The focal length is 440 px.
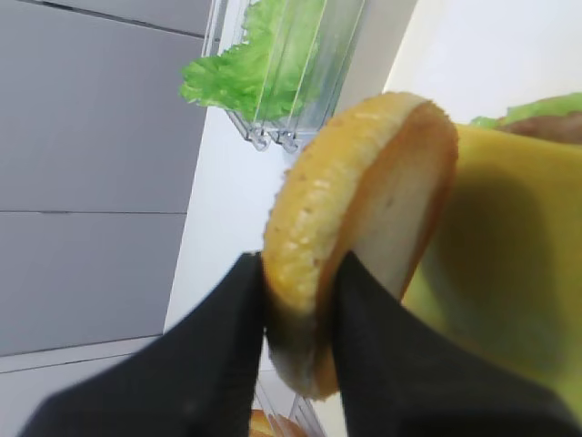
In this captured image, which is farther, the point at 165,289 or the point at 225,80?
the point at 165,289

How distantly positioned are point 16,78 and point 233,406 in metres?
0.826

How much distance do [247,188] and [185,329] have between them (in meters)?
0.387

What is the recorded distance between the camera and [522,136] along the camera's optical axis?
14.8 cm

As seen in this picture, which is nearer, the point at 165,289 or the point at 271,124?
the point at 271,124

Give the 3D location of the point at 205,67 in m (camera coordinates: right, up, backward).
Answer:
(-0.065, 0.097, -0.335)

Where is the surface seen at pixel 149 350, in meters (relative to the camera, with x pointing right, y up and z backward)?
(-0.023, -0.024, -0.071)

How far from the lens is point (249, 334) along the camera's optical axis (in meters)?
0.094

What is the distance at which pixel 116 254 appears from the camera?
1003mm

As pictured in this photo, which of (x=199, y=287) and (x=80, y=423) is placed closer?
(x=80, y=423)

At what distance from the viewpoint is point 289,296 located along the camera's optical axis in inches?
3.90

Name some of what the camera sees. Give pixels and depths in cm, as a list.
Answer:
- yellow cheese square (509, 264): 14.7 cm

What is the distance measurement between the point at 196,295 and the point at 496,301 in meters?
0.501

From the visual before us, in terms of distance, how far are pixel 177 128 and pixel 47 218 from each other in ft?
1.017

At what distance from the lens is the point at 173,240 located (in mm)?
1056

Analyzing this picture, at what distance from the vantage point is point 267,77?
260 mm

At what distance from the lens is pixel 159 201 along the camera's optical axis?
3.215 feet

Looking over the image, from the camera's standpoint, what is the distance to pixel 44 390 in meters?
1.004
